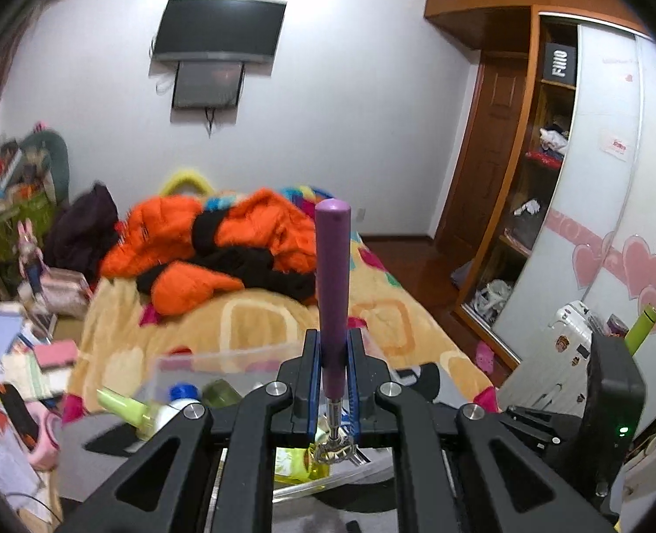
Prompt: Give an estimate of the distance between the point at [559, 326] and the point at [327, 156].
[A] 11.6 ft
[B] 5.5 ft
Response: [B] 5.5 ft

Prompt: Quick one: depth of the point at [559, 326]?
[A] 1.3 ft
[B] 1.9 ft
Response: [B] 1.9 ft

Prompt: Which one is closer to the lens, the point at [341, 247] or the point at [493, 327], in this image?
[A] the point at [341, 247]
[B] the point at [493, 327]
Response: [A] the point at [341, 247]

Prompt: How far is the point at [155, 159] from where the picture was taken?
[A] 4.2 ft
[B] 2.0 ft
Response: [A] 4.2 ft

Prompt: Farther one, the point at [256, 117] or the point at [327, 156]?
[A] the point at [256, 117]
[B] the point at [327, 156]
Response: [B] the point at [327, 156]

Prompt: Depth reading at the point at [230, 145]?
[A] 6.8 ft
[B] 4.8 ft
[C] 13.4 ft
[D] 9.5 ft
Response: [B] 4.8 ft

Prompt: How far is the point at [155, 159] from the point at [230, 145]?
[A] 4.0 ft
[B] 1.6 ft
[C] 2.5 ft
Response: [B] 1.6 ft

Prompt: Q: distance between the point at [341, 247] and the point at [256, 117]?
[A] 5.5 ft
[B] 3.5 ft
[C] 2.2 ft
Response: [A] 5.5 ft

